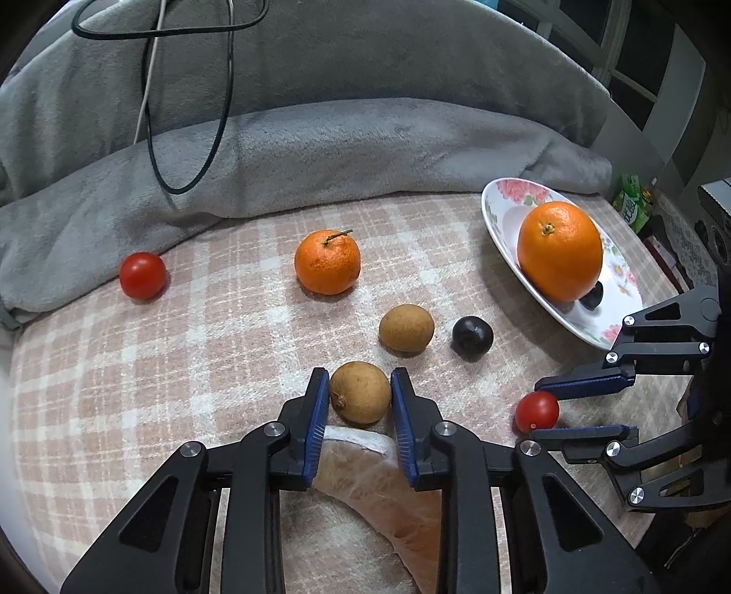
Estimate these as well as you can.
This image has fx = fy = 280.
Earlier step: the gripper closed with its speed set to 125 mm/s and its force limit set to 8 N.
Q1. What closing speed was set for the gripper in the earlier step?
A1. The closing speed was set to 125 mm/s.

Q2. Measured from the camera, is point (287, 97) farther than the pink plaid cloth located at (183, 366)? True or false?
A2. true

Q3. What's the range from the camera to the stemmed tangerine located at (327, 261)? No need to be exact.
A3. It's 141 mm away.

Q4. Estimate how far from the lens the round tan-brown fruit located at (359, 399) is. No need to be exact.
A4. The camera is 109 mm from the round tan-brown fruit located at (359, 399).

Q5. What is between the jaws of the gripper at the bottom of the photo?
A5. A round tan-brown fruit is between its jaws.

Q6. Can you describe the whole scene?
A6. Several round fruits, in orange, red, tan and dark colours, are spread over a checked cloth, with a floral plate on the right. Grey plush fabric runs along the back with cables hanging over it. Black robot grippers reach in from the bottom and the right.

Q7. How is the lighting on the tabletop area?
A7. Bright enough to see clearly

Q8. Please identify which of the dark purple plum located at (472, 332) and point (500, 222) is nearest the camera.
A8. The nearer one is the dark purple plum located at (472, 332).

